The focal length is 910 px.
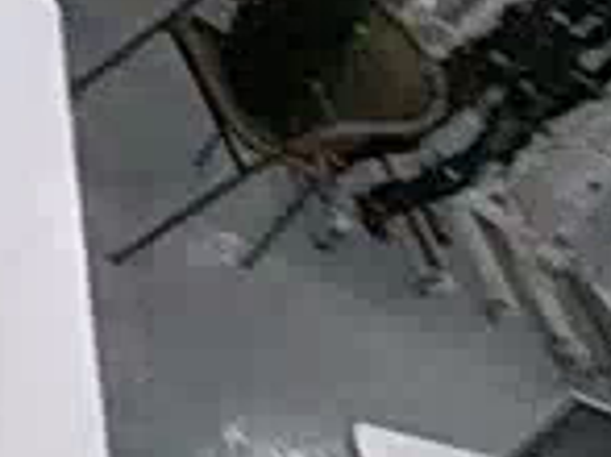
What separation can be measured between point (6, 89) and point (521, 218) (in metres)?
4.455

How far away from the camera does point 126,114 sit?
2.623 metres

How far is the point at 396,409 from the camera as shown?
291.0cm

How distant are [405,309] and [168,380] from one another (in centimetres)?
149.5

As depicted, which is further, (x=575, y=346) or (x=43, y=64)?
(x=575, y=346)

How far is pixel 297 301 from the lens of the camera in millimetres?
2802

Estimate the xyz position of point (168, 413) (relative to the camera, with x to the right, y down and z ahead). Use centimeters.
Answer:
(-31.2, 41.9, 200.0)

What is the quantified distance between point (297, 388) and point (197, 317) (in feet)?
1.263

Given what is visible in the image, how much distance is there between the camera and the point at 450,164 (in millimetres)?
3410

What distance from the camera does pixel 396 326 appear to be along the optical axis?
3.277 m

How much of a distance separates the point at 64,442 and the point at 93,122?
2.016m

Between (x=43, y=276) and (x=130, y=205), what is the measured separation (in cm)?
176.8

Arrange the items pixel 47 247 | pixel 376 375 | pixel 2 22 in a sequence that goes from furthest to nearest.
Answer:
1. pixel 376 375
2. pixel 2 22
3. pixel 47 247

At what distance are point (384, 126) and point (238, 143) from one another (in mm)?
325

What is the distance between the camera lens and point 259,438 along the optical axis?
223.6 cm

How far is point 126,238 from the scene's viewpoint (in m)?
2.250

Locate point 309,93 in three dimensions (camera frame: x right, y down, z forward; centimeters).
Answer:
(0.2, -33.1, 227.5)

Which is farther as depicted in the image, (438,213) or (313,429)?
(438,213)

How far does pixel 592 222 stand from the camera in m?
5.180

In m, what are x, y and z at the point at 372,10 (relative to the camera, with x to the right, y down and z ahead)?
(0.143, -0.500, 2.144)

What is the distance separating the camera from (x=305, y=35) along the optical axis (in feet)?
7.032

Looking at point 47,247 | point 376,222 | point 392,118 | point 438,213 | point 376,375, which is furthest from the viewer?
point 438,213

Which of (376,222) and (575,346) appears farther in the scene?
(575,346)
